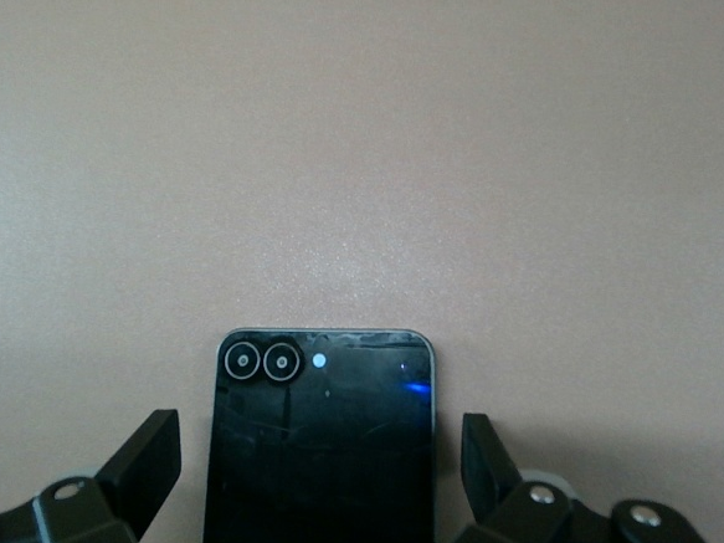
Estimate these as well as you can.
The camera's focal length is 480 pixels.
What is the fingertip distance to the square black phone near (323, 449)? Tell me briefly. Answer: Straight-line range from the fingertips to the square black phone near (323, 449): 0.01 meters.
